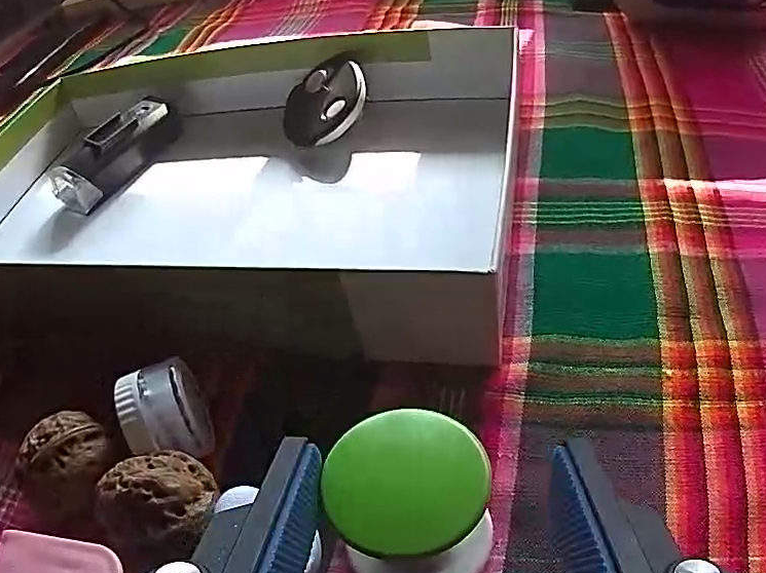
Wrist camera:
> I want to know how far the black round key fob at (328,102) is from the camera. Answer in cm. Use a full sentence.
From the lens, the black round key fob at (328,102) is about 25 cm away.
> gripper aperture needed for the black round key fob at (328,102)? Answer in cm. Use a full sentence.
The span of the black round key fob at (328,102) from edge to edge is 4 cm.
